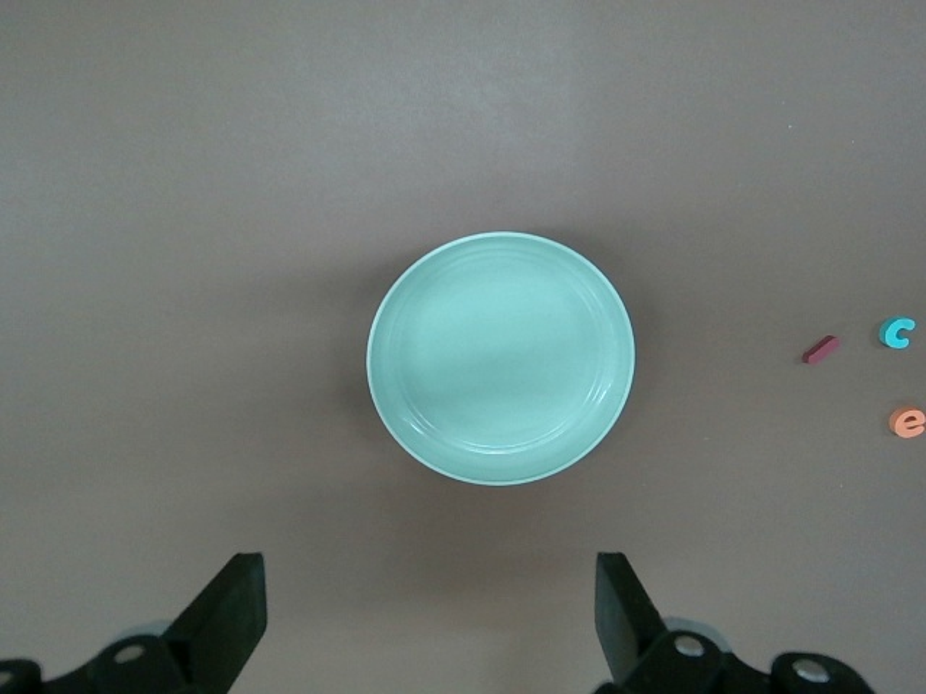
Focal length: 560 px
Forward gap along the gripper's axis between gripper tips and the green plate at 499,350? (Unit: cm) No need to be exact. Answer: Roughly 27 centimeters.
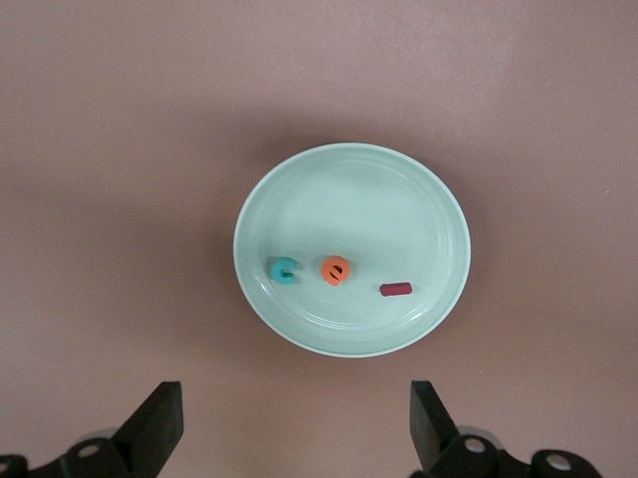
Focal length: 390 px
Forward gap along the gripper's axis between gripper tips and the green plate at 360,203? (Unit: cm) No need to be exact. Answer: Roughly 17 centimeters.
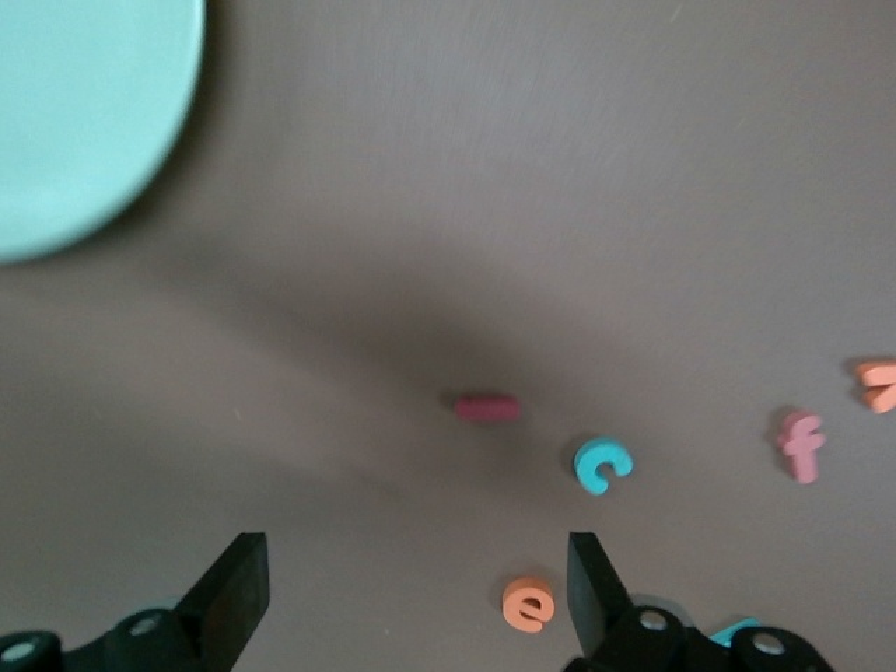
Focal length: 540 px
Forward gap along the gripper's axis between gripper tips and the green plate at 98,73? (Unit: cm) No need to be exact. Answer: Roughly 5 centimeters.
